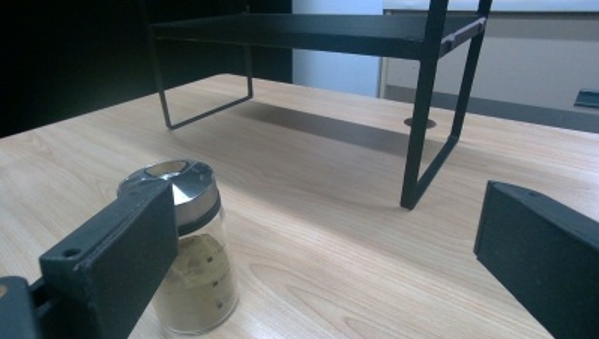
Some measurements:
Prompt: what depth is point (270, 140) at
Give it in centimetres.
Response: Roughly 63.0 centimetres.

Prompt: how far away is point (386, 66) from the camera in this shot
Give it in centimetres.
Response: Approximately 178.5 centimetres.

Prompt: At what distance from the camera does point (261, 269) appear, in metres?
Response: I'd say 0.341 metres.

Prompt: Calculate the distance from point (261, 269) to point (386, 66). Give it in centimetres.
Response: Best guess: 167.1 centimetres.

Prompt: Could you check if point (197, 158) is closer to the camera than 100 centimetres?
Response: yes

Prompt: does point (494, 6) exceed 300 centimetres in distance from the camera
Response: no

